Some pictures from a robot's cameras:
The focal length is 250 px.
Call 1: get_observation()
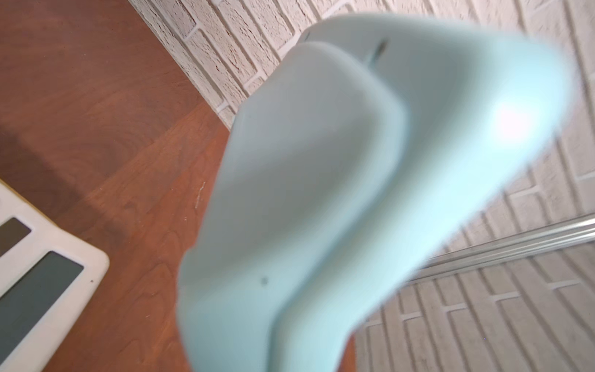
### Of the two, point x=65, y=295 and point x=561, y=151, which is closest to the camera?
point x=65, y=295

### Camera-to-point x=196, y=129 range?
42.8 centimeters

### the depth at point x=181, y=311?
6.3 centimeters

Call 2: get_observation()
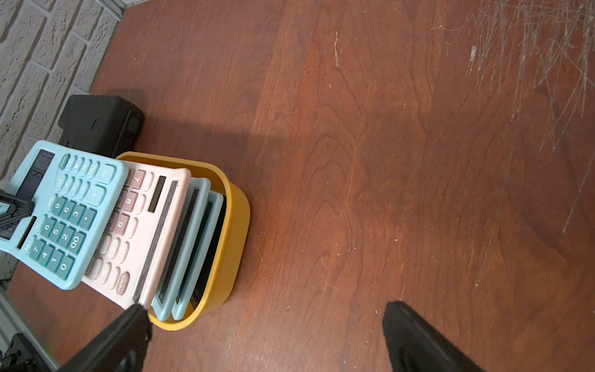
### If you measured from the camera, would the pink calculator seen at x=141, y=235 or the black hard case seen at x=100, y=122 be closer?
the pink calculator

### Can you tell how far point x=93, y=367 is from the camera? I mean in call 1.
19.2 centimeters

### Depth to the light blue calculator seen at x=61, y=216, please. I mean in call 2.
23.3 centimeters

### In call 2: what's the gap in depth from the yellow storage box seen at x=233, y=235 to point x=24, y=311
17.1 centimeters

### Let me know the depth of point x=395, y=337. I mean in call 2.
9.8 centimeters

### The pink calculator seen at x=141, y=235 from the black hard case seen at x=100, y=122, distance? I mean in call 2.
29.5 centimeters

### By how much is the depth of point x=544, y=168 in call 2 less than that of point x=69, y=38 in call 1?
5.4 centimeters

